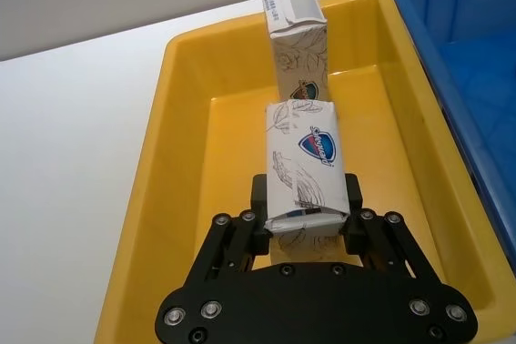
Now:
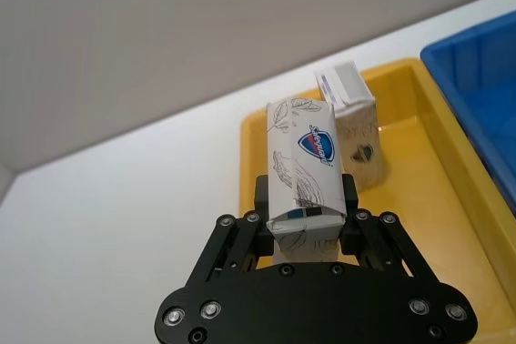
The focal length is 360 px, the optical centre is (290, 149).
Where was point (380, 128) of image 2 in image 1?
[333, 73]
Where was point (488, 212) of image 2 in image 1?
[441, 173]
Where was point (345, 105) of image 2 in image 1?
[289, 24]
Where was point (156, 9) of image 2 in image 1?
out of view
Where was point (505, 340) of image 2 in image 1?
hidden
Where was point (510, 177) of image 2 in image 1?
[474, 133]
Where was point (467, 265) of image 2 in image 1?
hidden
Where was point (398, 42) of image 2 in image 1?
out of view
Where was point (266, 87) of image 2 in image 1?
[213, 15]
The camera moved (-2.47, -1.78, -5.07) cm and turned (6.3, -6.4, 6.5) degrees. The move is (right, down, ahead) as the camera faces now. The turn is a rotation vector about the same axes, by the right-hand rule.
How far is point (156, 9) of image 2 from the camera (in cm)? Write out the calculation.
In image 1: out of view, so can't triangulate
Estimated depth: about 41.2 cm
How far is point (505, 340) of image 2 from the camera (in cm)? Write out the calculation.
In image 1: hidden, so can't triangulate
Estimated depth: about 16.4 cm
